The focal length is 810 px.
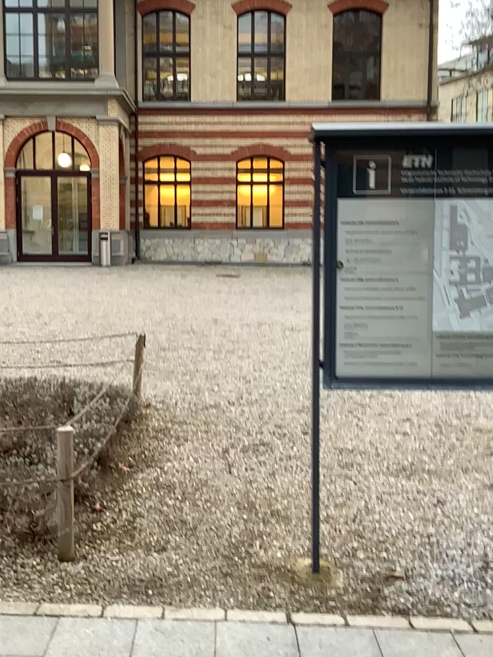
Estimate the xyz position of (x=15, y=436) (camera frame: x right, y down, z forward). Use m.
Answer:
(-1.37, 0.64, 4.83)

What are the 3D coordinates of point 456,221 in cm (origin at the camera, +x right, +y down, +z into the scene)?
(92, -47, 358)

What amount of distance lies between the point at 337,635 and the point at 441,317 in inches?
55.2

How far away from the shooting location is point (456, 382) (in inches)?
142

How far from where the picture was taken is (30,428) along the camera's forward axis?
16.3 ft

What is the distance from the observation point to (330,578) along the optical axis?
366 cm

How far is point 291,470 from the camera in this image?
4.91m

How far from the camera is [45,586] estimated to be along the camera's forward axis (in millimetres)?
3403

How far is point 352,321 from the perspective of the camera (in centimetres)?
363

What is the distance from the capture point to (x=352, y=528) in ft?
13.8

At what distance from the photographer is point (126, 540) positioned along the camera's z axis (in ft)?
12.9

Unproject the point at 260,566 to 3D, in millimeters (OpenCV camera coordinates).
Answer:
(62, 1065, 3721)

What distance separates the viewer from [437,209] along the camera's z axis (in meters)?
3.57
